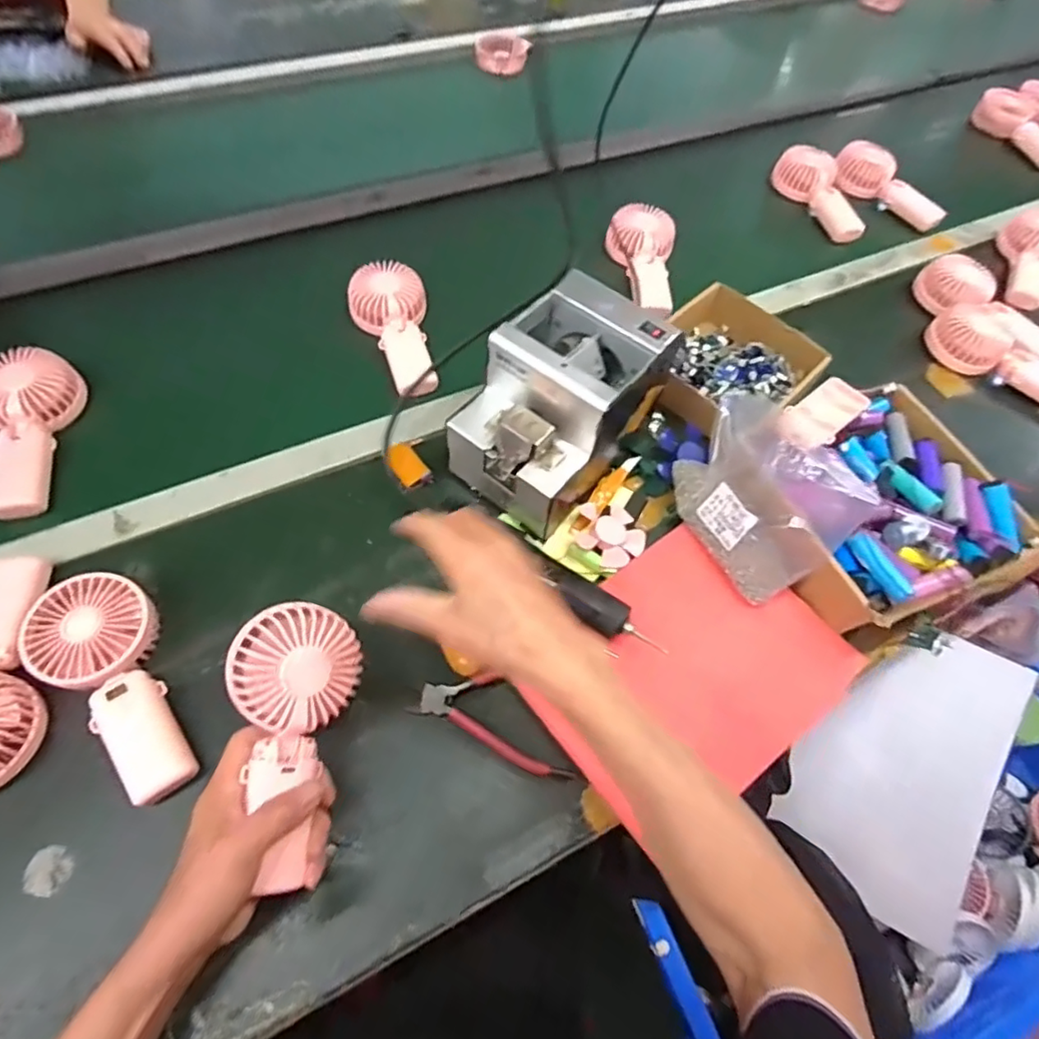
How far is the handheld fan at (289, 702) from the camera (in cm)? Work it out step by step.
Endpoints: (293, 602), (293, 891)
Physical size ≈ 19.7 cm
Apparent size = 891 - 602 = 289 px
Focal length ≈ 600 px
Distance from the camera = focal length × physical size / apparent size = 600 × 19.7 / 289 = 40.9 cm
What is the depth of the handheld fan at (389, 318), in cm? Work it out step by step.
Endpoints: (381, 260), (400, 394)
Physical size ≈ 15.5 cm
Apparent size = √((400 - 381)² + (394 - 260)²) = 135 px
Distance from the camera = focal length × physical size / apparent size = 600 × 15.5 / 135 = 68.9 cm
